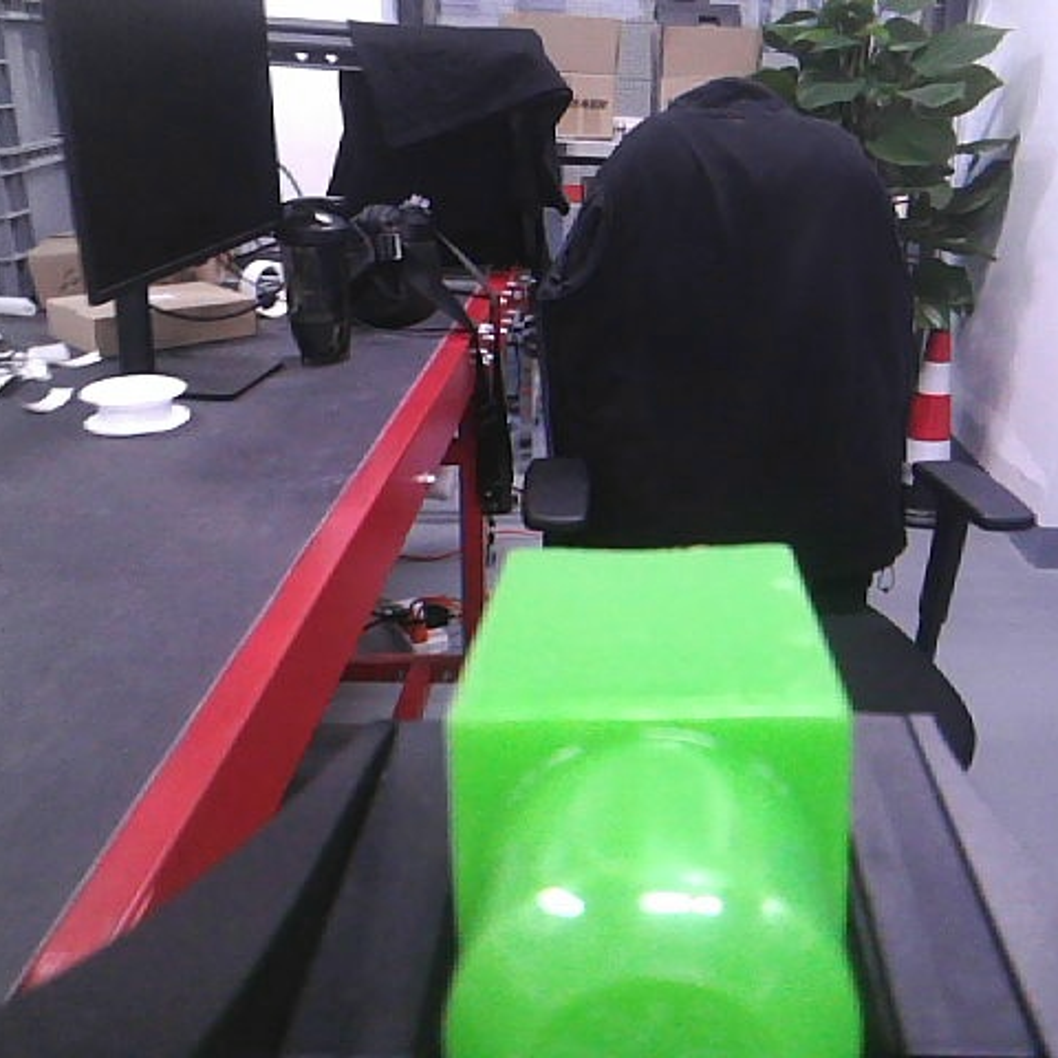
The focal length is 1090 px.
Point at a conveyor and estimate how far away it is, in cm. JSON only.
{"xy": [106, 552], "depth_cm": 93.5}
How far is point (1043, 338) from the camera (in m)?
2.832
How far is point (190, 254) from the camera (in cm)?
142.1
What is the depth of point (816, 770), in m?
0.084
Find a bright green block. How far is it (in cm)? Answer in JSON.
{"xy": [655, 858], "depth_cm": 7.4}
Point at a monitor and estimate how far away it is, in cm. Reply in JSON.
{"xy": [159, 153], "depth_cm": 132.8}
